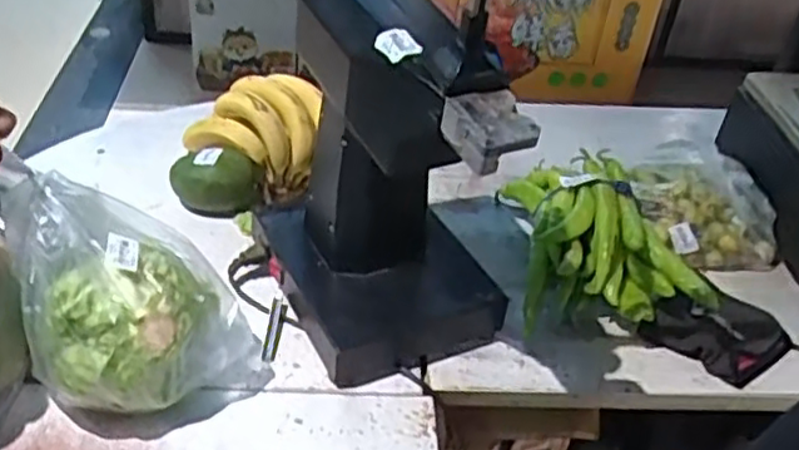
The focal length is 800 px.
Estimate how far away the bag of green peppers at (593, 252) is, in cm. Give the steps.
Edge pixels: (525, 331), (714, 290)
Real size ≈ 24.0 cm
Size in pixels = √((714 - 525)² + (331 - 290)²) = 193 px
Distance from the camera = focal length · real size / size in pixels = 800 · 24.0 / 193 = 99.5 cm
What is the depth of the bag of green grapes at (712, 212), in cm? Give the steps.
Edge pixels: (657, 145), (766, 270)
Real size ≈ 21.3 cm
Size in pixels = √((766 - 657)² + (270 - 145)²) = 166 px
Distance from the camera = focal length · real size / size in pixels = 800 · 21.3 / 166 = 102.7 cm
